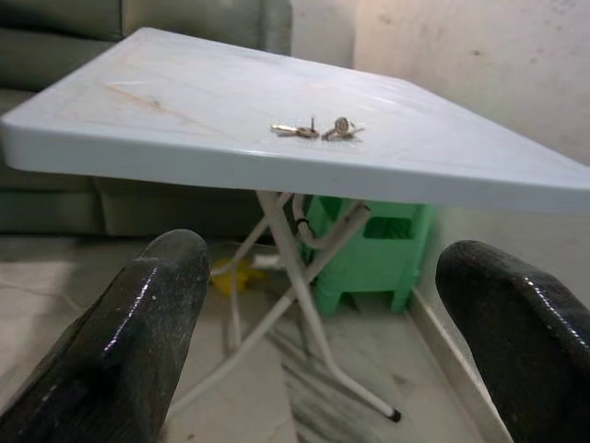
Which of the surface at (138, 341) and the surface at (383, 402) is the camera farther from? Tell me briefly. It's the surface at (383, 402).
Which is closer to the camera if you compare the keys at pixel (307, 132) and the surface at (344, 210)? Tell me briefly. I'd say the keys at pixel (307, 132).
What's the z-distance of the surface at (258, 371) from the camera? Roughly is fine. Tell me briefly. 95 centimetres, roughly.
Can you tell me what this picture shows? A white folding table with some small metal keys on top stands in a room with a green plastic stool and a dark sofa behind it, seen between two black gripper fingers.
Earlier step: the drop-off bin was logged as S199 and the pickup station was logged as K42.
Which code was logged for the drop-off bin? The drop-off bin was logged as S199.
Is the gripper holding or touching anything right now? No, its fingers are spread apart with nothing held between them.
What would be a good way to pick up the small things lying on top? Lower the fingers carefully around them and pinch firmly, since they are thin and lie almost flat on the surface.
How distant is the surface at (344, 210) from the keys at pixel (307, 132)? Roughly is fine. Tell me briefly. Looks like 34 centimetres.
